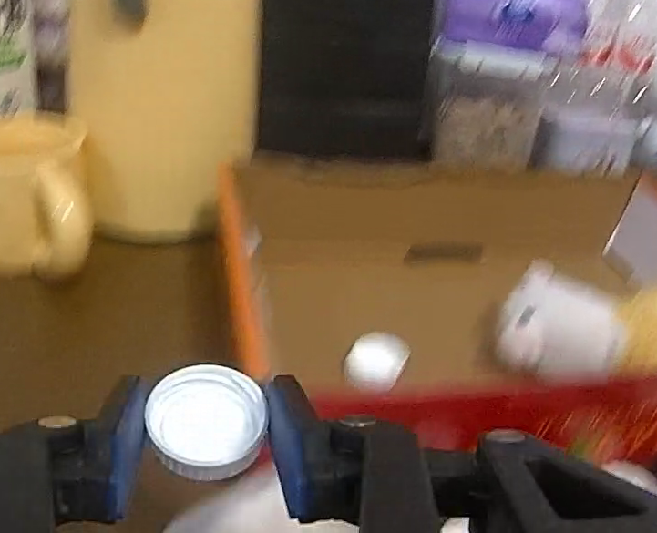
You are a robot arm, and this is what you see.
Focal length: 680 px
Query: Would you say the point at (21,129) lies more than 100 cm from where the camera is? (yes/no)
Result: no
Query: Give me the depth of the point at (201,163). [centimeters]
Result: 46.0 cm
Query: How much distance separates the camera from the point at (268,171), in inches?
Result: 17.1 in
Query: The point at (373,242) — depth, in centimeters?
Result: 48.0 cm
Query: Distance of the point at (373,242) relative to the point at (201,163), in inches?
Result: 5.2 in
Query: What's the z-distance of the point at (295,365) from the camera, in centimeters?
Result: 36.8 cm
